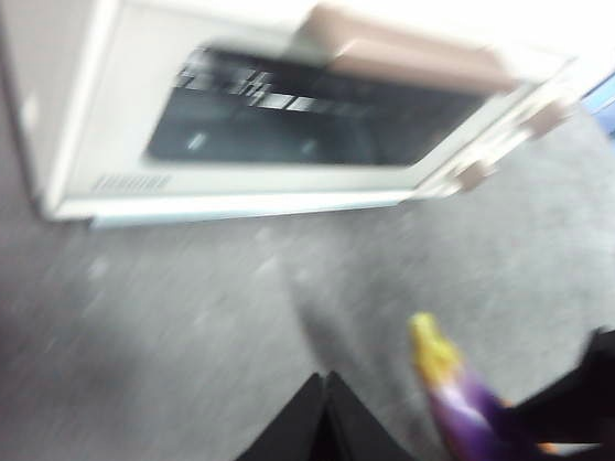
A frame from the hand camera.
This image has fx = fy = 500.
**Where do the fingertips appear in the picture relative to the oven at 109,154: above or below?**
below

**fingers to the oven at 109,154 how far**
approx. 7.6 inches

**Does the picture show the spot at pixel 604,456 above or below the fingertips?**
below

